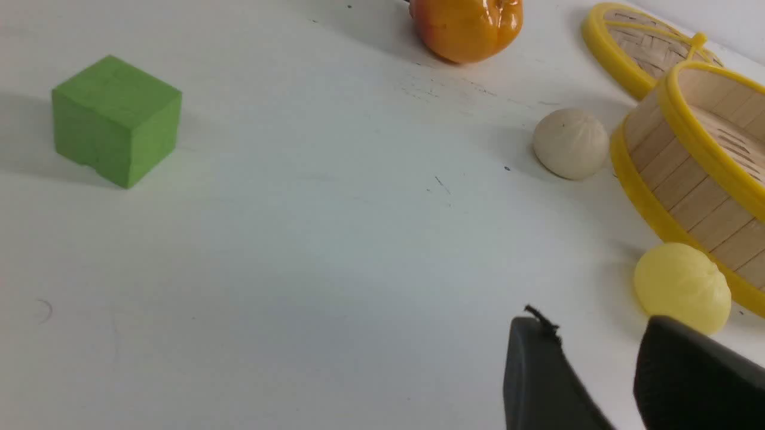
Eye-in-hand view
Measured across, the cream-white bun at x=570, y=144 comes to 5 cm.
The pale yellow bun at x=681, y=287 appears at a camera distance of 29 cm.
The cream-white bun at x=570, y=144 lies at roughly 35 cm from the camera.
